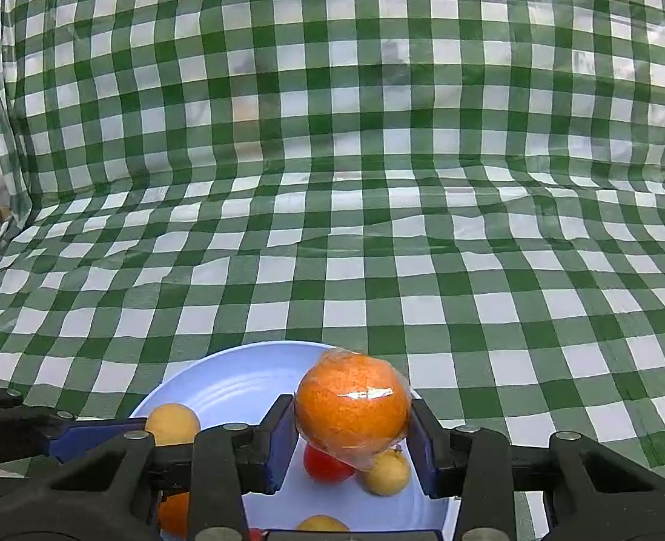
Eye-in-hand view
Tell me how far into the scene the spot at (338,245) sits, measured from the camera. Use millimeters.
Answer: about 431 millimeters
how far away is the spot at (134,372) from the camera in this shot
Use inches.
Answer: about 12.9 inches
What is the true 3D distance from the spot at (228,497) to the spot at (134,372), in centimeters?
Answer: about 29.8 centimeters
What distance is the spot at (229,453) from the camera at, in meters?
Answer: about 0.084 meters
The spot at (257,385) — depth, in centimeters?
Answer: about 29.8 centimeters
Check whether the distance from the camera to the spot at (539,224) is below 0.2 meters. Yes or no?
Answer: no
